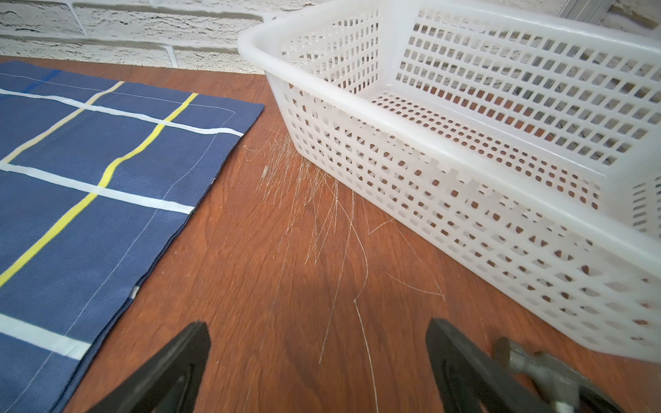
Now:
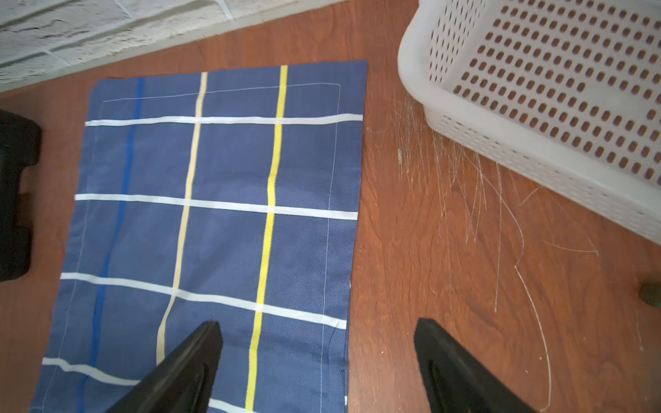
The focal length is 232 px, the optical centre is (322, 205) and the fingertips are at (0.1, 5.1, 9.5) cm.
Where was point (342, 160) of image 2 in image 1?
[205, 161]
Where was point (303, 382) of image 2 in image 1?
out of view
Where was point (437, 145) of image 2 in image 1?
[303, 170]
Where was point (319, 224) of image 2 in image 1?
[142, 214]
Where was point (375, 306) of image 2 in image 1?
[155, 332]
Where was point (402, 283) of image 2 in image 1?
[209, 303]
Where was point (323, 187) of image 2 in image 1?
[171, 178]
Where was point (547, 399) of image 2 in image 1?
out of view
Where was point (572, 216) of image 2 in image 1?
[418, 253]
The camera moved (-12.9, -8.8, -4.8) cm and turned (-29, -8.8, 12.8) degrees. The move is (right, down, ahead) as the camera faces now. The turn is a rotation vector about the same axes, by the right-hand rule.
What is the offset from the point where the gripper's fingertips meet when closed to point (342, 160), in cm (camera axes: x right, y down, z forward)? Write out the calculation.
Match in image 1: (205, 161)
Lens distortion: small
Corrected for the turn = (205, 161) rotated by (29, 8.8, -12.8) degrees = (205, 54)
Disparity in x = 205 - 342 = -137 px
Pixels from centre = 205 - 322 = -117 px
Depth = (focal length · move right - pixels from centre · move ahead) / disparity = (232 · (-12.9) - (-117) · (-4.8)) / (-137) = (-2992.8 - 561.6) / (-137) = -3554.4 / (-137) = 25.9 cm
Right of the camera ≈ 2.1 cm
Down from the camera ≈ -4.7 cm
Offset = (right, down, depth) - fingertips = (2.1, -4.7, 25.9) - (0.1, 5.1, 9.5) = (2.0, -9.8, 16.4) cm
Between the fingers? no
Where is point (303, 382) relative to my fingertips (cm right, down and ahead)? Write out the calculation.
Match in image 1: out of view, so can't triangulate
Estimated depth ≈ 24.3 cm
Right of the camera ≈ -2.0 cm
Down from the camera ≈ 17.3 cm
Offset = (right, down, depth) - fingertips = (-2.0, 17.3, 24.3) - (0.1, 5.1, 9.5) = (-2.1, 12.2, 14.8) cm
Between the fingers? no
